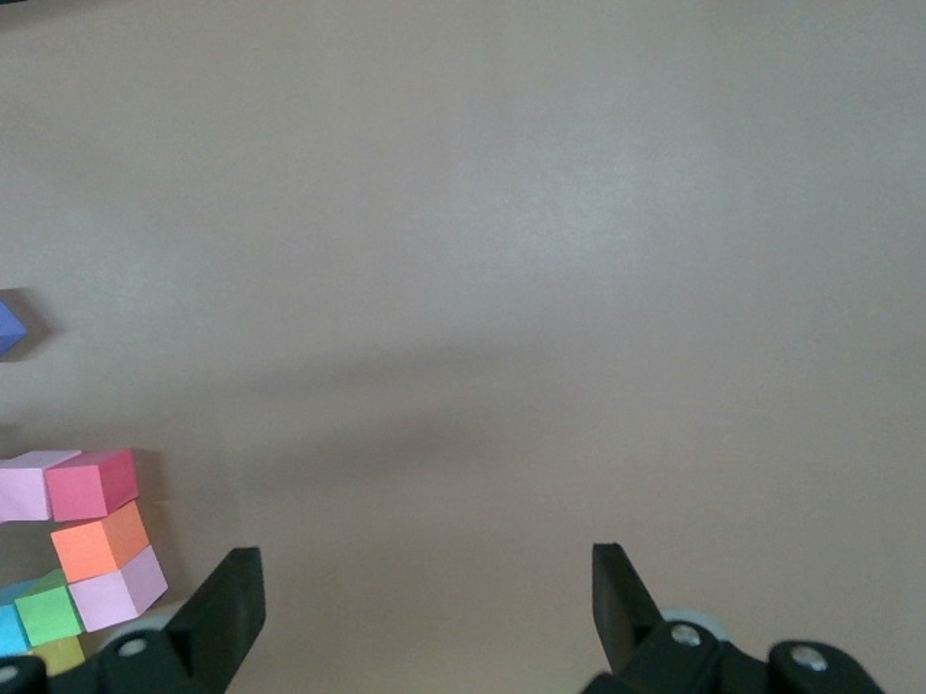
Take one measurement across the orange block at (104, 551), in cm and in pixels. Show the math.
Actual size: about 6.0 cm
Opposite edges: (93, 521), (112, 571)
Apparent size = sqrt((112 - 93)^2 + (571 - 521)^2) = 53 px
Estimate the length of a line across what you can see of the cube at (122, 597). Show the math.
Actual size: about 5.8 cm
Opposite edges: (111, 573), (133, 618)
Apparent size = sqrt((133 - 111)^2 + (618 - 573)^2) = 50 px
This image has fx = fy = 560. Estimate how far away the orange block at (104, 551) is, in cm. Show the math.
Distance = focal length * actual size / apparent size = 560 * 6.0 / 53 = 63.4 cm
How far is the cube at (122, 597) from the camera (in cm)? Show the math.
Distance = focal length * actual size / apparent size = 560 * 5.8 / 50 = 65.0 cm
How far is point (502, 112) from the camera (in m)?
0.593
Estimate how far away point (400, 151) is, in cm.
60.2
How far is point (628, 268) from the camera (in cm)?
60.9
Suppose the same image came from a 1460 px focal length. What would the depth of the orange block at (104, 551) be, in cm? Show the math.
Distance = focal length * actual size / apparent size = 1460 * 6.0 / 53 = 165.3 cm
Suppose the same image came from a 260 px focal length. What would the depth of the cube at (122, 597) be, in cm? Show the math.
Distance = focal length * actual size / apparent size = 260 * 5.8 / 50 = 30.2 cm
